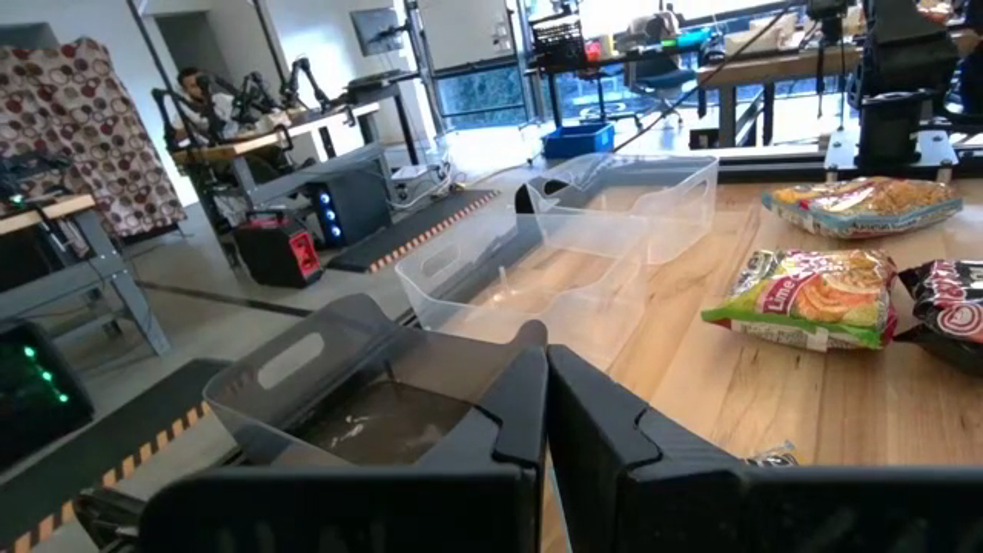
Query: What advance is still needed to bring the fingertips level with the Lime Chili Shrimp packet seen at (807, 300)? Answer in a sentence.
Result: Only counting the approach direction, the Lime Chili Shrimp packet seen at (807, 300) is forward of the fingertip plane by 22.2 centimeters.
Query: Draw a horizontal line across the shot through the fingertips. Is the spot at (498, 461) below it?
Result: Yes.
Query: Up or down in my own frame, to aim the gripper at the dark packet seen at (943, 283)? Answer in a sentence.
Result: In the gripper frame, pointing straight at the dark packet seen at (943, 283) requires the gripper to move down.
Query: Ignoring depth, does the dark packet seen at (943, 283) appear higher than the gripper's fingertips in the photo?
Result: Yes.
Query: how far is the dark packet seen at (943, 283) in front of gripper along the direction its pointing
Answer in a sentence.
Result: The forward offset of the dark packet seen at (943, 283) from the gripper's fingertips along the gripper's axis is 19.7 centimeters.
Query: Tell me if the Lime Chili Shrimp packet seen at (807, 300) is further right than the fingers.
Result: Yes
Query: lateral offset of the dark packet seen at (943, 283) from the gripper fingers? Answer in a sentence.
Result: The TCP must translate sideways to align with the dark packet seen at (943, 283), by 27.3 centimeters to the right.
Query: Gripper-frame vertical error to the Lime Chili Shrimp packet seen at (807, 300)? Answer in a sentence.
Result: The up/down offset of the Lime Chili Shrimp packet seen at (807, 300) from the tool axis, in the gripper's frame, is 7.4 centimeters down.
